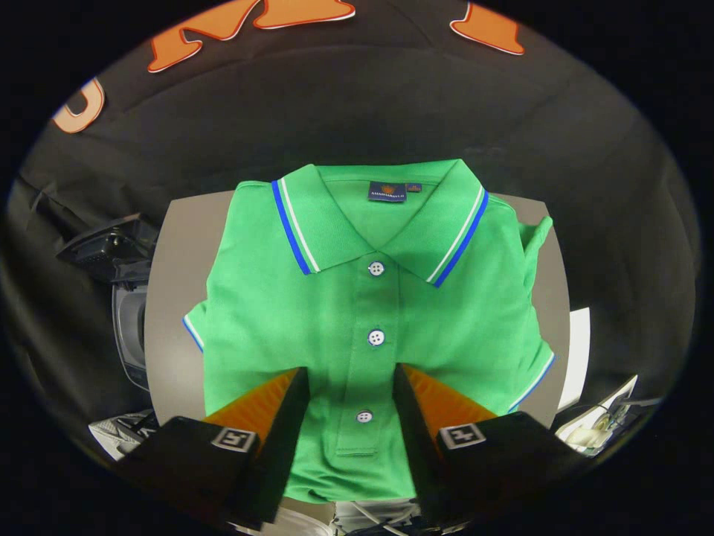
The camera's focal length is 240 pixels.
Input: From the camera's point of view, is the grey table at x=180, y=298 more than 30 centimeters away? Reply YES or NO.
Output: NO
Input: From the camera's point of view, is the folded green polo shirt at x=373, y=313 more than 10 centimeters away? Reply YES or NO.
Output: YES
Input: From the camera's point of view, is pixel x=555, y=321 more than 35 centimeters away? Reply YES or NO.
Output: NO
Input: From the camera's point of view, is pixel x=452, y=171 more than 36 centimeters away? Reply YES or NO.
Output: NO
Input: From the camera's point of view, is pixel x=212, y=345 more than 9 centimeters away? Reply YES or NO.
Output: YES
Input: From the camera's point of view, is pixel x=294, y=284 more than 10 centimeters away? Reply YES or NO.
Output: YES
